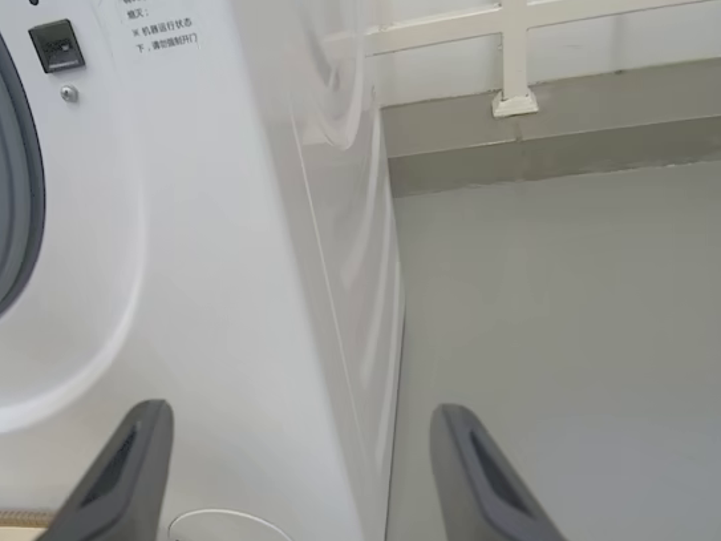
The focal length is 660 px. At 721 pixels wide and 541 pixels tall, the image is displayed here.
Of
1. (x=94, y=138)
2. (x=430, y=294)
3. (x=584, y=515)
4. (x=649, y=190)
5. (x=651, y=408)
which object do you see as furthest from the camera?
(x=649, y=190)

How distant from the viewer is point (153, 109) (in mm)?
305

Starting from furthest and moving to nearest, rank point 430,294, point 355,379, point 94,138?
point 430,294 > point 355,379 > point 94,138

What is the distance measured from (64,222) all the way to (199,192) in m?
0.10

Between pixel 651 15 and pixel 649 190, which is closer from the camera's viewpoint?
pixel 649 190

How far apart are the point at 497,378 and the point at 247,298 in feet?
1.44

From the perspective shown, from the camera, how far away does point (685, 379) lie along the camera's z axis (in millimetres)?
686

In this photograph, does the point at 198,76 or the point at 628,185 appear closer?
the point at 198,76

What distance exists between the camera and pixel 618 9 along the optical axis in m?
1.07

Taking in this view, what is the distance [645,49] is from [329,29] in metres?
0.90

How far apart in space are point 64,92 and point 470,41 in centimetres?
93.3

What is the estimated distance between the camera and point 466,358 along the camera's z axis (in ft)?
2.51

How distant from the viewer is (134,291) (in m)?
0.37

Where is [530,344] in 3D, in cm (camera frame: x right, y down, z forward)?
(19.5, 8.6, 76.9)

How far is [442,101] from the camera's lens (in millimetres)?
1221

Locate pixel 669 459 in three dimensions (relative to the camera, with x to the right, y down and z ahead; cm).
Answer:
(28.0, 17.2, 61.0)

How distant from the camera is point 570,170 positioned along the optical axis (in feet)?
3.49

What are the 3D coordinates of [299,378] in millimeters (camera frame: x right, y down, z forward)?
(-37, 66, 395)

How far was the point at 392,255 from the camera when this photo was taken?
2.388 ft

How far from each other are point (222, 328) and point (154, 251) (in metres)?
0.06

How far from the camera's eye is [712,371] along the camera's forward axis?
0.69 m

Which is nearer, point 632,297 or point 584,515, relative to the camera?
point 584,515

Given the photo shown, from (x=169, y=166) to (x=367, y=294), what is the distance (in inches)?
10.19
